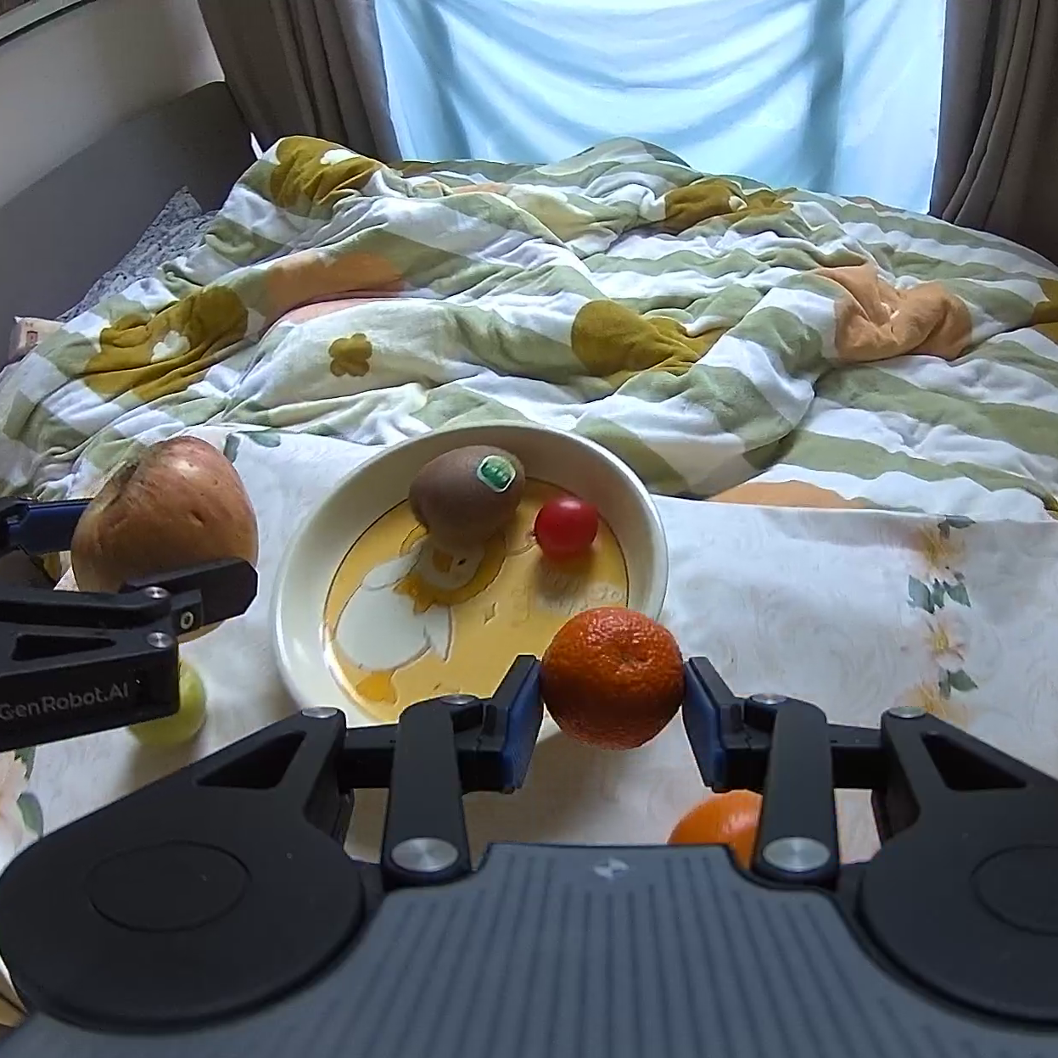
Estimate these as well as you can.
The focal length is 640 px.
[INFO] the small red cherry tomato at <567, 527> real width (m): 0.032
[INFO] camera range to the floral cream cloth at <813, 595> (m): 0.302
[INFO] Euclidean distance the small red cherry tomato at <567, 527> to the green sticker at <497, 473> (m): 0.045
[INFO] less depth (the small red cherry tomato at <567, 527> vs the bumpy orange mandarin at <613, 675>): bumpy orange mandarin
[INFO] the green sticker at <497, 473> camera depth (m): 0.313
